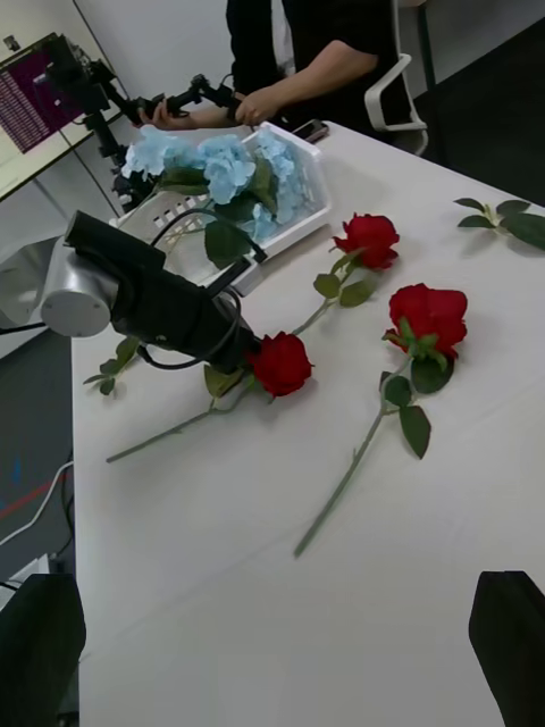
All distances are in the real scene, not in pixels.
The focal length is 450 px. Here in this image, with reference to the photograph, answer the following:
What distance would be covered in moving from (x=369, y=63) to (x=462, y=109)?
144.6 cm

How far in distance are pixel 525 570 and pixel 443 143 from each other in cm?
203.0

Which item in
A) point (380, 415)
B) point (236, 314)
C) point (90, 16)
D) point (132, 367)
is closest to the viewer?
point (380, 415)

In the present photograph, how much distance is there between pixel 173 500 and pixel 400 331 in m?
0.321

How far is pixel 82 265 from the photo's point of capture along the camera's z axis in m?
0.423

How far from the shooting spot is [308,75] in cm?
115.1

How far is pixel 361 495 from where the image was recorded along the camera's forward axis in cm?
42.9

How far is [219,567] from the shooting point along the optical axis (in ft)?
1.449

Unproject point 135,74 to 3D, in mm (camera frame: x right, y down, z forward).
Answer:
(-605, -1341, 2037)

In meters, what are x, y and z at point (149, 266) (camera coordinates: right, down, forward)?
(-0.121, -0.102, 0.459)

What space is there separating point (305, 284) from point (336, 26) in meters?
0.839

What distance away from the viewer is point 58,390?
2.233 meters

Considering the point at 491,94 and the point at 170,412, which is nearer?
the point at 170,412

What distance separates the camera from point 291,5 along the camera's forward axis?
111.5 centimetres

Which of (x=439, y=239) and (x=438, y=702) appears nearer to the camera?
(x=438, y=702)

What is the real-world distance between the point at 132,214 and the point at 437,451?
0.718 meters

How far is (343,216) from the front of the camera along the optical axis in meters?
0.758

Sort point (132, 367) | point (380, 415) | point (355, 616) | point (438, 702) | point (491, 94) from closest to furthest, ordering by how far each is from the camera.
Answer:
1. point (438, 702)
2. point (355, 616)
3. point (380, 415)
4. point (132, 367)
5. point (491, 94)

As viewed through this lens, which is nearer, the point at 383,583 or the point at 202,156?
the point at 383,583

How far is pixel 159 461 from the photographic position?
56.9cm

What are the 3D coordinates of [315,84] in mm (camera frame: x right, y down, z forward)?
(126, -734, 1156)

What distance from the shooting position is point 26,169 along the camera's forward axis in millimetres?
1939

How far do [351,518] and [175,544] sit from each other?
0.195 m
